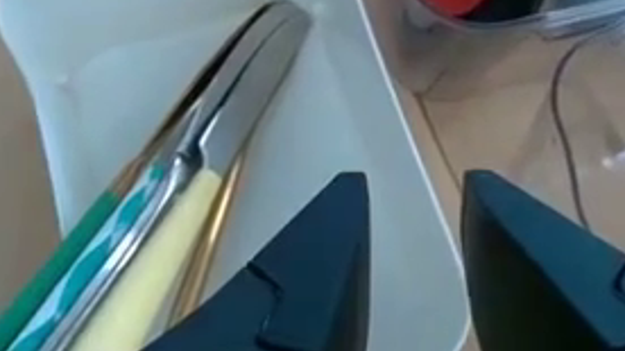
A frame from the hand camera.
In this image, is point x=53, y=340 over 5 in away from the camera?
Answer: Yes.
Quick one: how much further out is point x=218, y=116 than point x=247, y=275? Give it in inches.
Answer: Approx. 9.4 in.
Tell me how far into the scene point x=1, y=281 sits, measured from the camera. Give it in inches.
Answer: Approx. 13.2 in.
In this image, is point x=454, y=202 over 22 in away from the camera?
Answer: No.
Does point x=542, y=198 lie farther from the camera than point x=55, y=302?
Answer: Yes.
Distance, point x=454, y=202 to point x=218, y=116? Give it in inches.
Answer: Approx. 4.6 in.
